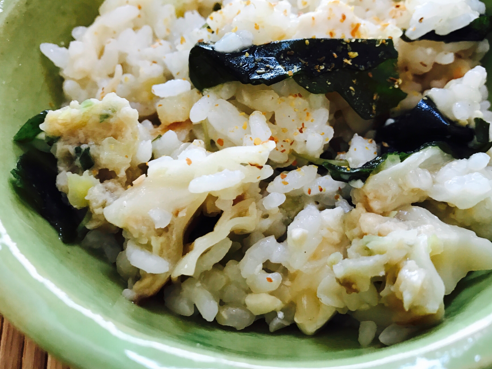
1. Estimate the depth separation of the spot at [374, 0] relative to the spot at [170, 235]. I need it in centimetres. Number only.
2.8
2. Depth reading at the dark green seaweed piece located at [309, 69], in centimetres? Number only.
11.5
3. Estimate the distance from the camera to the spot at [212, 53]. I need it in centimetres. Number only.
11.5
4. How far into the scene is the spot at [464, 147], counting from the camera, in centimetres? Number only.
11.3
